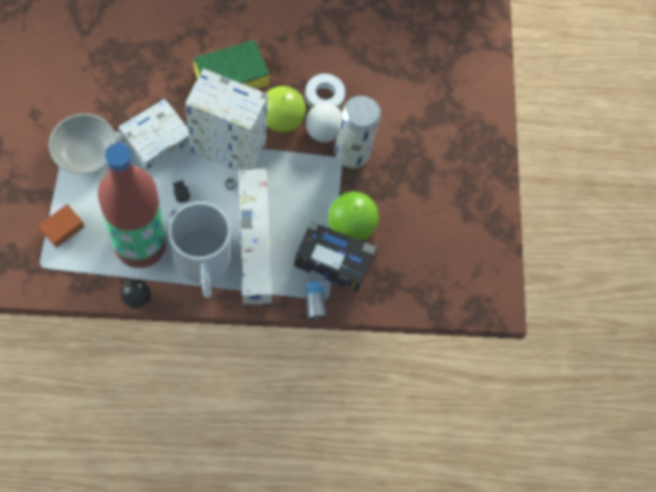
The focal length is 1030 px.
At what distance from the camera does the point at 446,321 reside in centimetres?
147.3

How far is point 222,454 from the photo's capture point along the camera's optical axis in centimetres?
223.7

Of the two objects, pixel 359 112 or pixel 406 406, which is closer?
pixel 359 112

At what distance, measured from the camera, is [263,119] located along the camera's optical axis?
4.747ft

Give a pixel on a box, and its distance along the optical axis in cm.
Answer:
(226,121), 138.8 cm

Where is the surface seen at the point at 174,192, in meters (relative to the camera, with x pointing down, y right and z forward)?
(-0.078, -0.225, 1.493)

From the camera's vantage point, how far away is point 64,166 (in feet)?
4.885

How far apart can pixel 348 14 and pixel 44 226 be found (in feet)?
1.926

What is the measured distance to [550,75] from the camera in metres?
2.638

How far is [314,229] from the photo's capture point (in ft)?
4.762

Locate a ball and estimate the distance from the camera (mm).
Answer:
(135, 294), 1405 mm

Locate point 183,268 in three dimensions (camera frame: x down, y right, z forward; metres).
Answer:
(0.031, -0.201, 1.421)

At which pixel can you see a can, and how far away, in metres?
[358, 130], 1.426 metres

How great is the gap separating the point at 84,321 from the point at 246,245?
0.991 metres

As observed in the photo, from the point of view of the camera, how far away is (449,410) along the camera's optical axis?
231.3cm

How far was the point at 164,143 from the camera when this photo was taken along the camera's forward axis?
4.925 feet

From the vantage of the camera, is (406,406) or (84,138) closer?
(84,138)

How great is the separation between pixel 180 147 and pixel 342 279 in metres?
0.319

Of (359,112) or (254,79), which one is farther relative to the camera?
(254,79)

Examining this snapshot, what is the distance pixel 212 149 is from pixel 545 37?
144.8cm
